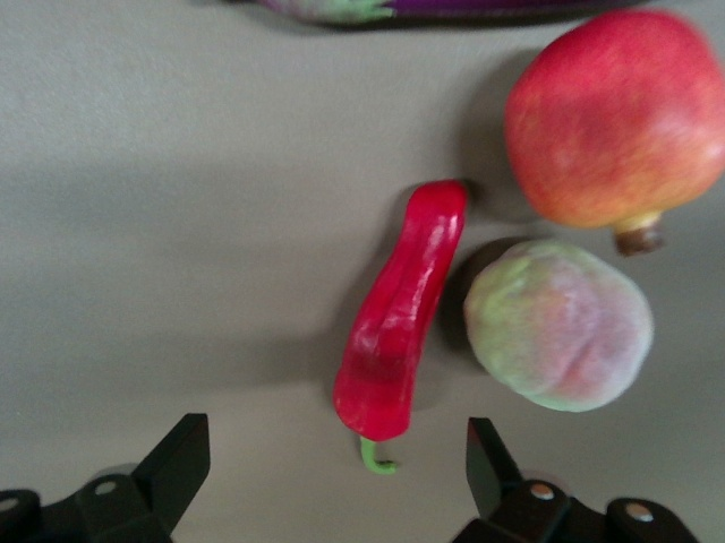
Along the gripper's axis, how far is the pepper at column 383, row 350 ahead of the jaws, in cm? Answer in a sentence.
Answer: The approach depth from the fingertips to the pepper at column 383, row 350 is about 3.4 centimeters.
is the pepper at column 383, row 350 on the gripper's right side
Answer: yes
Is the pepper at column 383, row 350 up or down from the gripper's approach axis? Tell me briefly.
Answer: Move the gripper up.
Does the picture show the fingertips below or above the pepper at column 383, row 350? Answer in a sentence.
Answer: The fingertips appear below the pepper at column 383, row 350 in the picture.
